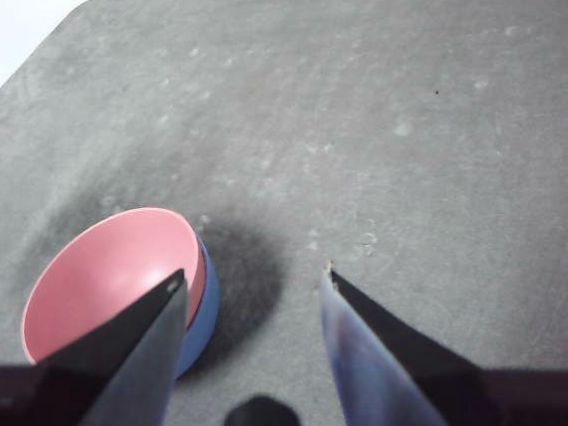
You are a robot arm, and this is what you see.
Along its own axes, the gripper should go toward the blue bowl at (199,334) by 4 centimetres to the left and 15 centimetres down.
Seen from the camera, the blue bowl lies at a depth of 34 centimetres.
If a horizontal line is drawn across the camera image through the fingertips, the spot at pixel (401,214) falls above it.
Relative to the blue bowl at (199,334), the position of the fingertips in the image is higher.
